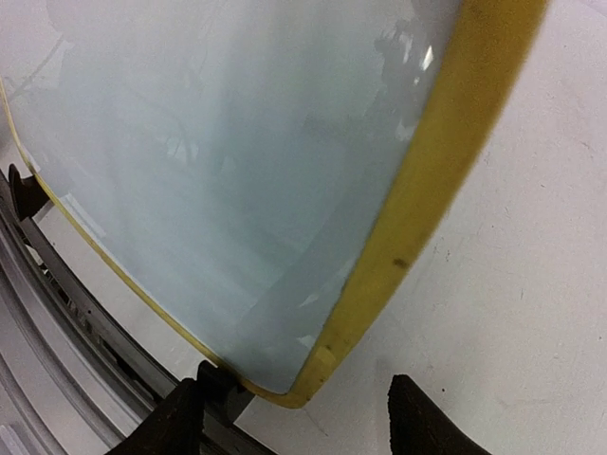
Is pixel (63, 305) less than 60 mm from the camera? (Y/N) N
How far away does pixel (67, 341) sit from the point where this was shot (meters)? 0.116
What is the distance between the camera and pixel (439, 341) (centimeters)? 11.9
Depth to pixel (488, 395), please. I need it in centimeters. 10.7
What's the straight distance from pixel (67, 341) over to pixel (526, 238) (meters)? 0.224
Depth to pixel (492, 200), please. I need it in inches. 5.8
